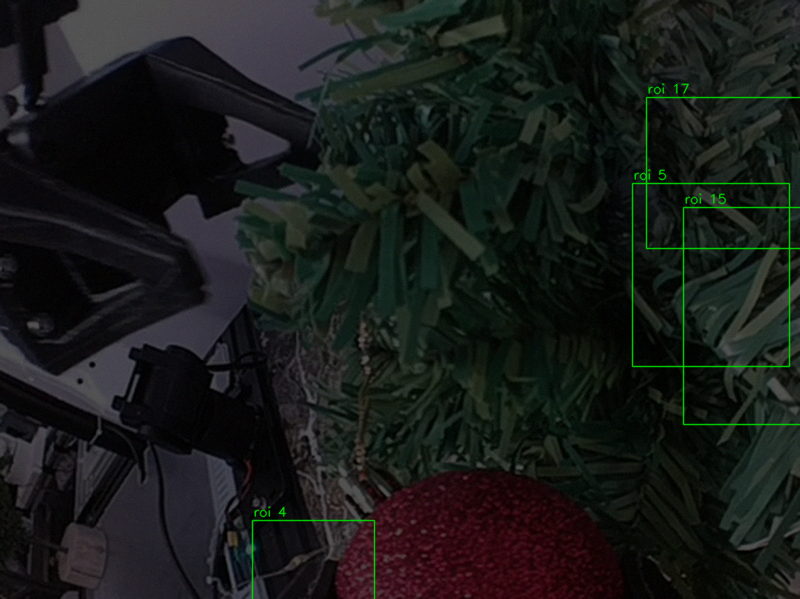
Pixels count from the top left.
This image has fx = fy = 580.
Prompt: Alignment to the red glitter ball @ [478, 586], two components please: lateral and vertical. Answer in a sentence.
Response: 0.0 cm right and 2.3 cm up should do it.

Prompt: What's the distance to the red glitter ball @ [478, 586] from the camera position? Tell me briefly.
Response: Roughly 7.0 cm from the viewpoint.

